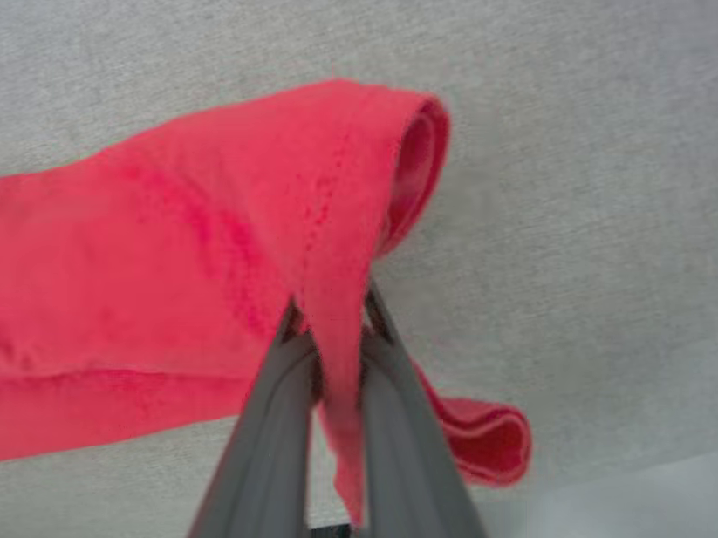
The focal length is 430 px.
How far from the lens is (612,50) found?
0.563 feet

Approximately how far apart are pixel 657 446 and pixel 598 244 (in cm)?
9.0

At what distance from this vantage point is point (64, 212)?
177mm

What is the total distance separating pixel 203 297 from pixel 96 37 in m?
0.133

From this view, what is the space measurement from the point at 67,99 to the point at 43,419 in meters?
0.156

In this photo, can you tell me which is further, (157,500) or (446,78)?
(157,500)

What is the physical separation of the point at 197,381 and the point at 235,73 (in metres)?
0.140

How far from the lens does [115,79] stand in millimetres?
184

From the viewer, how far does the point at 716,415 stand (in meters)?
0.181

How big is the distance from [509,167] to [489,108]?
2.6cm

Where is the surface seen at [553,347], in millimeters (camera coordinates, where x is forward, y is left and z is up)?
(183, -80, -32)

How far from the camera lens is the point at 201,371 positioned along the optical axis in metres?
0.183

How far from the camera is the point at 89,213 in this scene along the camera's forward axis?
6.91 inches

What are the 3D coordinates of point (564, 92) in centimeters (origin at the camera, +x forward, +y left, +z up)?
(17.4, -8.2, 7.1)

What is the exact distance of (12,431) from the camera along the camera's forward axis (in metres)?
0.201

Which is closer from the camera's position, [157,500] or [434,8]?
[434,8]

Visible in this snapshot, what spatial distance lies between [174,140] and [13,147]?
9.6 cm

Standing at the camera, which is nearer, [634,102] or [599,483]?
[634,102]

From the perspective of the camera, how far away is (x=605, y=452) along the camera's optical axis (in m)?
0.187

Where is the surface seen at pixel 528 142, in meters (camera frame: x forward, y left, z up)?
(0.176, -0.068, 0.052)

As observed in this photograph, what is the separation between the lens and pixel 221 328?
0.573 ft
